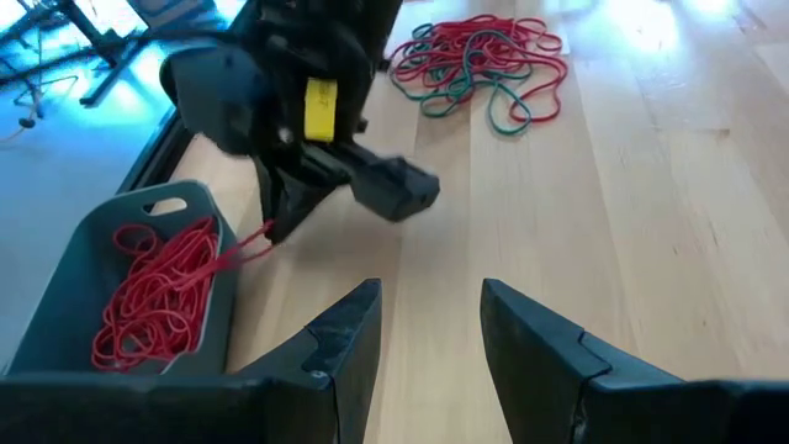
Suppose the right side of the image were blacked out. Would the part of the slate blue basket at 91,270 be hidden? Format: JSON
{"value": "no"}
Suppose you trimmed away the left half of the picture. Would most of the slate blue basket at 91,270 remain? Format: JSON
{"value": "no"}
